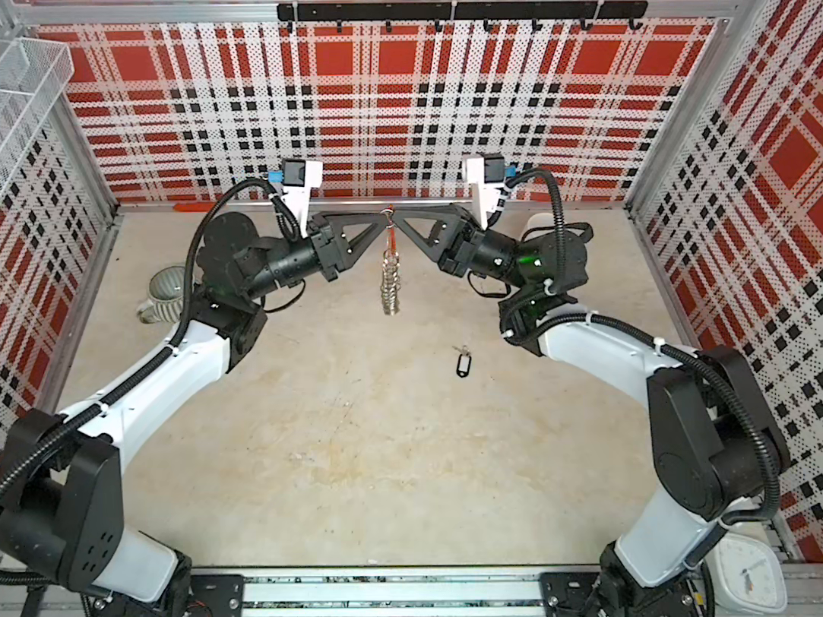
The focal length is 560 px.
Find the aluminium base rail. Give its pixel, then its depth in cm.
(749, 603), 72.0 cm
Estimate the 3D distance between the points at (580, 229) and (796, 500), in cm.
59.9
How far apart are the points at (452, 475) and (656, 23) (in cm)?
83.8
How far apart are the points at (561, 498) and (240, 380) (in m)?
0.552
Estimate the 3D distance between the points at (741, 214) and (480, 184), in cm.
58.7
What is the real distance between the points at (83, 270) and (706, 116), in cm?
128.5
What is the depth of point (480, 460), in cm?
88.4
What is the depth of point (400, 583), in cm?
77.6
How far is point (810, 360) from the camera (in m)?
0.807
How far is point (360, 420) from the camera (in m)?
0.925
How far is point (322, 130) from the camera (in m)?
1.165
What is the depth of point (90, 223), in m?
1.237
